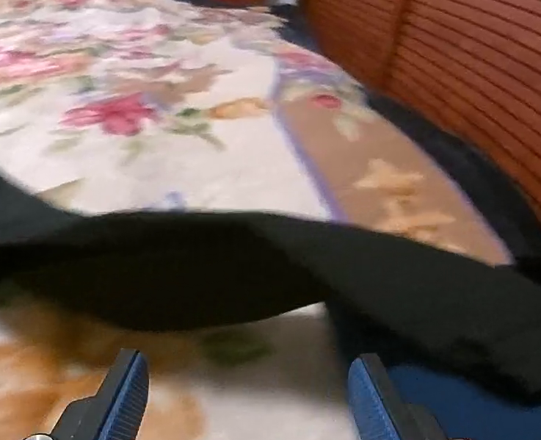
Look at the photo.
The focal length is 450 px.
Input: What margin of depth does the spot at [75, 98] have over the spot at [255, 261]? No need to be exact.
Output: 39cm
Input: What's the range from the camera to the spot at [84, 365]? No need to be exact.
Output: 27cm
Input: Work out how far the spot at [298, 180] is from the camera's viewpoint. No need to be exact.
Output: 48cm
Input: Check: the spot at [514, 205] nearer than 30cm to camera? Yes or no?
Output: no
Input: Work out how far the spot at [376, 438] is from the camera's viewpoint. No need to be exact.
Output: 9cm
